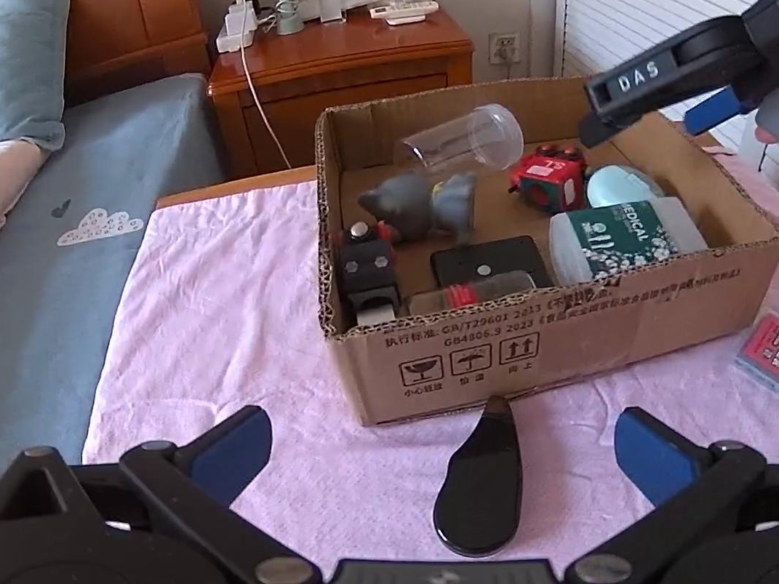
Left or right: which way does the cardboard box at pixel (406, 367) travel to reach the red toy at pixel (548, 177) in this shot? Right.
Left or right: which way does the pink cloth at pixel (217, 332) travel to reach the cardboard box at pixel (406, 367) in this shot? Right.
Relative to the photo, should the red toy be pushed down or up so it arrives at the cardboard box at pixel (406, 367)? Down.
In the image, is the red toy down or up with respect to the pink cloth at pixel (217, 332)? Up.
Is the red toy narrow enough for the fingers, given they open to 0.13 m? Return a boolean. True
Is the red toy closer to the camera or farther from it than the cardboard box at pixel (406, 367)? Farther.
